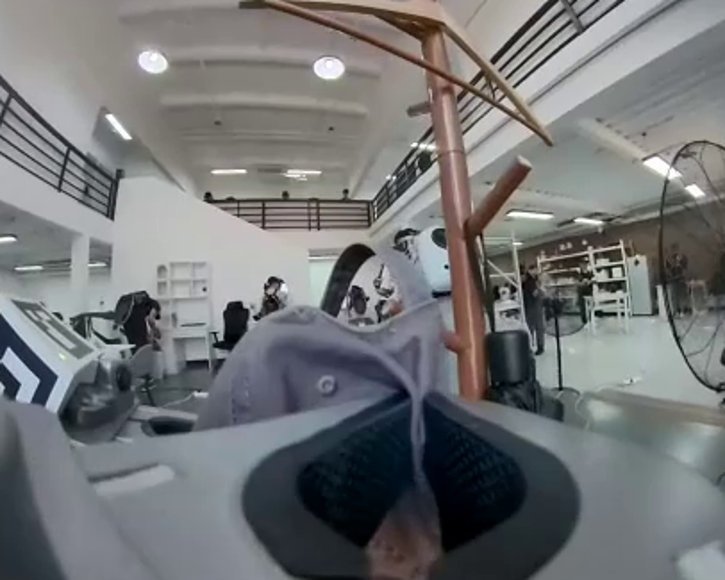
Using depth, how far is the spot at pixel (577, 40) from the spot at pixel (463, 354)? Tell me briefly.
Roughly 2.50 metres in a straight line.

I need to know which of the spot at pixel (270, 157) and the spot at pixel (463, 354) is farther from the camera. Answer in a sentence.
The farther one is the spot at pixel (270, 157).

The spot at pixel (231, 93) closer than 10 metres to the lens?
yes

Tell me the distance from the viewpoint to the spot at pixel (188, 113). Tell me briefly.
Looks like 4.94 metres.

